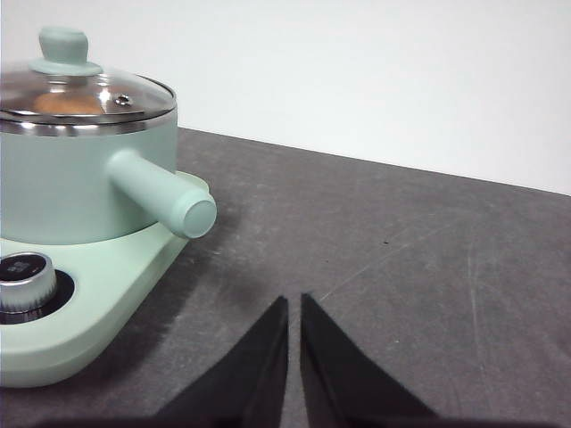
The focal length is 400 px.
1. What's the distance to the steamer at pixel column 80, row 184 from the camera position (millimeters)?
~262 mm
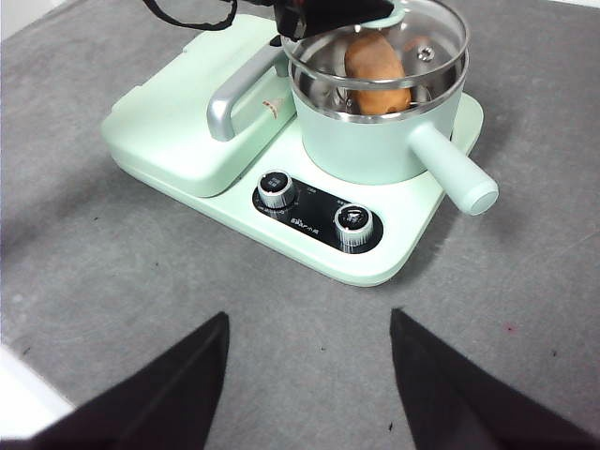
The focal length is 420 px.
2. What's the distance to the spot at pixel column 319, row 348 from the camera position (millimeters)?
~370 mm
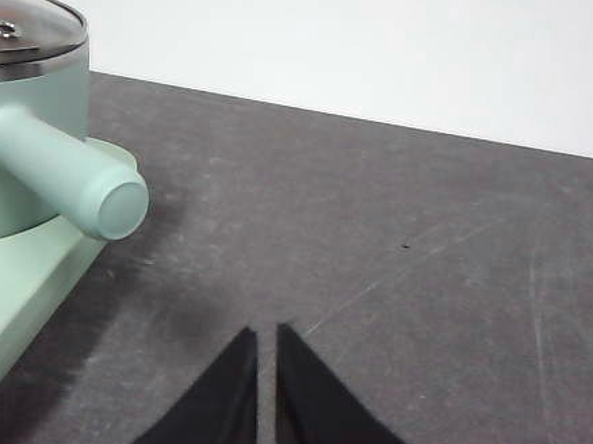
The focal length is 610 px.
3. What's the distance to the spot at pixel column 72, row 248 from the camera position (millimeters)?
~295 mm
